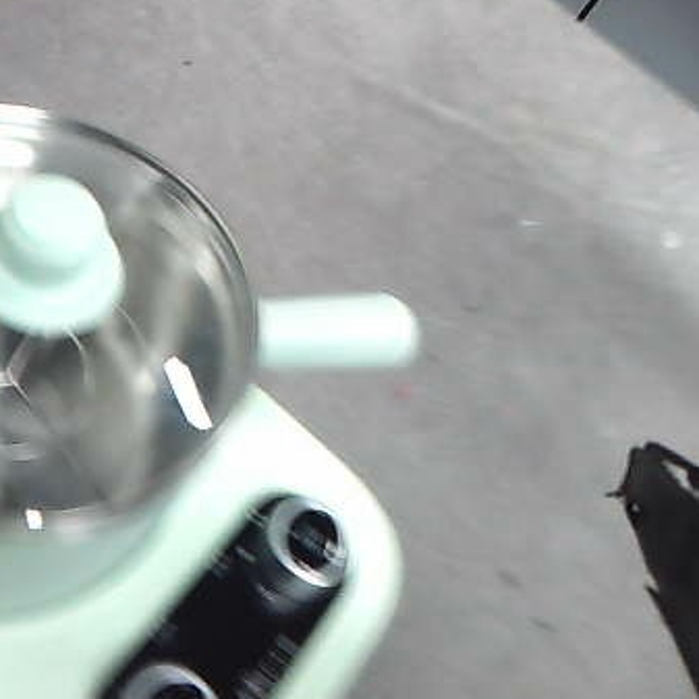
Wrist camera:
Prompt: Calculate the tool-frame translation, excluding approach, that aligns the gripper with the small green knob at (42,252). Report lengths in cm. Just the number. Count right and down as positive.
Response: -7.5, 2.6

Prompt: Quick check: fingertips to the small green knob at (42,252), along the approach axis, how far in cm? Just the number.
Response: 15.5

